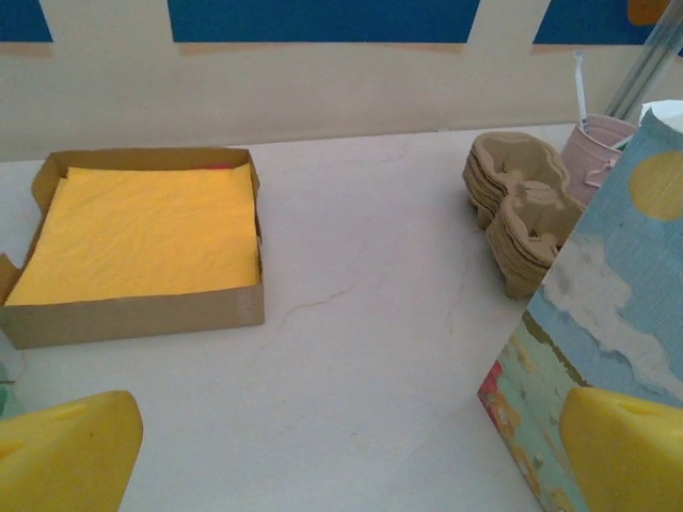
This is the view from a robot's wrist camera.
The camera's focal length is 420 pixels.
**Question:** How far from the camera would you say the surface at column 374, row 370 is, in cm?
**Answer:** 37.3 cm

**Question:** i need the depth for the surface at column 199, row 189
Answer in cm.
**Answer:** 46.7 cm

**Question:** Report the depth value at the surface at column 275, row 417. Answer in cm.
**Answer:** 33.2 cm

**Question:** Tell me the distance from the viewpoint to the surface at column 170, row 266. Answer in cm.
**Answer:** 39.0 cm

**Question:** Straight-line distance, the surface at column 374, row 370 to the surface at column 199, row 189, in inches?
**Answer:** 10.8 in

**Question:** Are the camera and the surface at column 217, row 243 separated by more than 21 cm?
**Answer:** yes

